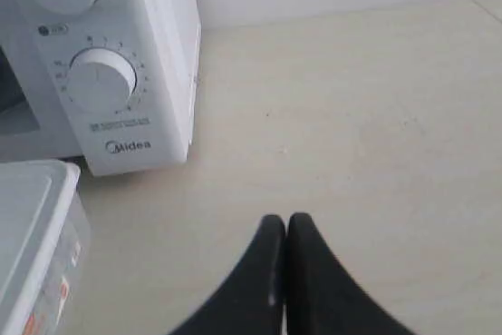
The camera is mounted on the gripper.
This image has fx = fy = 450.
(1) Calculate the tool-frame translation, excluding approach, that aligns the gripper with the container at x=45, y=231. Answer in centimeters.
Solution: Left by 15.4 cm / down by 9.3 cm
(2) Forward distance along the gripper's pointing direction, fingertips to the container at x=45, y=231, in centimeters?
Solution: 14.8 cm
